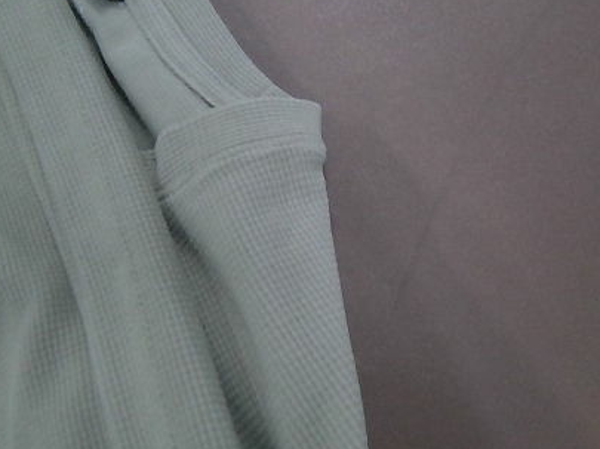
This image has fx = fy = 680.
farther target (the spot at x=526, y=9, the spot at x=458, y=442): the spot at x=526, y=9
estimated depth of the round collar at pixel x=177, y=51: 25 cm
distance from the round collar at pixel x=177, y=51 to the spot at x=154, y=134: 3 cm
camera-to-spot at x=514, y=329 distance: 22 cm
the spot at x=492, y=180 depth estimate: 24 cm
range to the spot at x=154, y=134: 24 cm
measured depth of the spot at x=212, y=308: 21 cm
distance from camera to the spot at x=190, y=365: 19 cm
